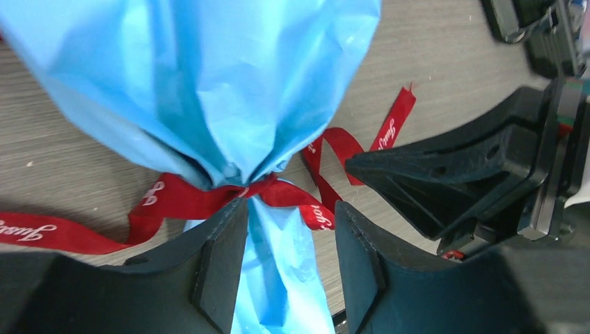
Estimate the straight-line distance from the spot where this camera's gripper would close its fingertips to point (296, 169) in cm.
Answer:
12.7

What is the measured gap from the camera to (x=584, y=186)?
128 mm

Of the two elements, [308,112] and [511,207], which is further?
[308,112]

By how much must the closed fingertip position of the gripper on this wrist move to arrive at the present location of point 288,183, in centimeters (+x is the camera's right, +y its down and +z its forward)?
(-0.2, -0.7, 7.1)

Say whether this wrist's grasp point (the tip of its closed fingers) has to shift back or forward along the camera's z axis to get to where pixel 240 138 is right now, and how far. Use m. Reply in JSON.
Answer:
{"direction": "forward", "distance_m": 0.027}

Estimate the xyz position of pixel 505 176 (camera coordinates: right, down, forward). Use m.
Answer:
(0.089, 0.004, 0.126)

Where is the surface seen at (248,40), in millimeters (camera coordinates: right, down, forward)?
(-23, -63, 149)

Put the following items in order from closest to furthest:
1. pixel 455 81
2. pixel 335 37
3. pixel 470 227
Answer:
pixel 470 227
pixel 335 37
pixel 455 81

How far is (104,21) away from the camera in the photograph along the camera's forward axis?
5.31 inches

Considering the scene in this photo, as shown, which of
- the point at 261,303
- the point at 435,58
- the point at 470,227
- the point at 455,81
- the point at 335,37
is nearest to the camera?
the point at 470,227

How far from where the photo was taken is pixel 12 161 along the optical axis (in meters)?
0.180

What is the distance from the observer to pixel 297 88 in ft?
0.661

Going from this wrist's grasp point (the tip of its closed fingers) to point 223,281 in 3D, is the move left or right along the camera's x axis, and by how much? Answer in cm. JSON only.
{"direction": "left", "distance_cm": 2.1}

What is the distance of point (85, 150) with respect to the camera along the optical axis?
197 mm

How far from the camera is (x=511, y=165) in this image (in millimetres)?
121

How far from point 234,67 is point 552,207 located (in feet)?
0.502

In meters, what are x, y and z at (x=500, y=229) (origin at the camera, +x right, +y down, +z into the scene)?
(0.107, 0.032, 0.154)

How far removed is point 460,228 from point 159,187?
182 millimetres

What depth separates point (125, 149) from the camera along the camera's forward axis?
159mm

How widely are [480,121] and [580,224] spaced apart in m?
0.063

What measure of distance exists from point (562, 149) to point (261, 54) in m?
0.143

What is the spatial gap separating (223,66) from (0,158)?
0.489ft

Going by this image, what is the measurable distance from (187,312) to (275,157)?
14.0 centimetres

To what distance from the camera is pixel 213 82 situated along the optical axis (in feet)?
0.507

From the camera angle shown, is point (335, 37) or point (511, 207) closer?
point (511, 207)

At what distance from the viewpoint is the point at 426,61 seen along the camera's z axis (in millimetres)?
341
